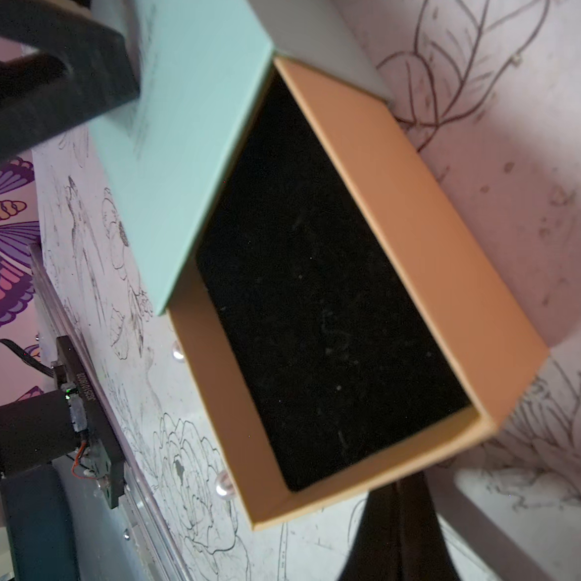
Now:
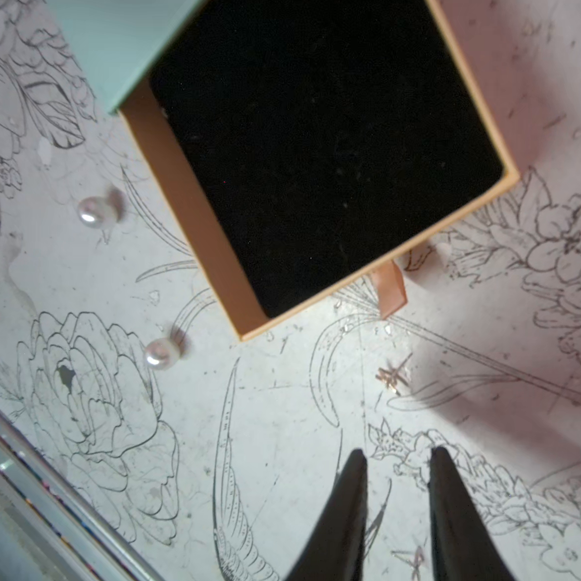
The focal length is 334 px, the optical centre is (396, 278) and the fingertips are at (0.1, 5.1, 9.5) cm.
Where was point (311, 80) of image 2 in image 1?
[298, 258]
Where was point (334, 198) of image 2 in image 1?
[329, 378]
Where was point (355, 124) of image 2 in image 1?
[338, 302]
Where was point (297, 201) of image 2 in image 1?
[300, 374]
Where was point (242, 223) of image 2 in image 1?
[263, 394]
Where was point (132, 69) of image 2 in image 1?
[172, 268]
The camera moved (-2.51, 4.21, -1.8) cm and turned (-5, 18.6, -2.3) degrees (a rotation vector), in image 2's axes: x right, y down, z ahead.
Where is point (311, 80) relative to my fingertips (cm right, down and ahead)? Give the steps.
Same point in image 1: (298, 258)
Lens distortion: small, but non-square pixels can throw off triangulation
Estimated depth: about 9.1 cm
Right of the camera: about -2.3 cm
Down from the camera: about -5.0 cm
From the fingertips = (right, down, depth) - fingertips = (-2.3, -5.0, 9.1) - (0.1, 5.1, 9.5) = (-2.4, -10.1, -0.4) cm
Between the fingers? no
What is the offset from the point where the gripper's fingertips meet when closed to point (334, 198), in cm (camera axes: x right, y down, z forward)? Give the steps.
Same point in image 1: (329, 378)
Lens distortion: small
Corrected for the turn = (329, 378) rotated by (5, -18.6, 2.3) degrees = (203, 352)
Disparity in y = 352 - 198 = 154 px
Pixels from centre = 352 - 278 = 74 px
Depth = (focal length * move down - pixels from centre * move ahead) / disparity = (334 * 4.21 - 74 * (-1.8)) / 154 = (1406.14 - (-133.2)) / 154 = 1539.34 / 154 = 10.0 cm
Right of the camera: about -1.9 cm
Down from the camera: about -2.2 cm
From the fingertips = (right, down, depth) - fingertips = (-1.9, -2.2, 10.0) - (0.1, 5.1, 9.5) = (-2.0, -7.3, 0.5) cm
Between the fingers? no
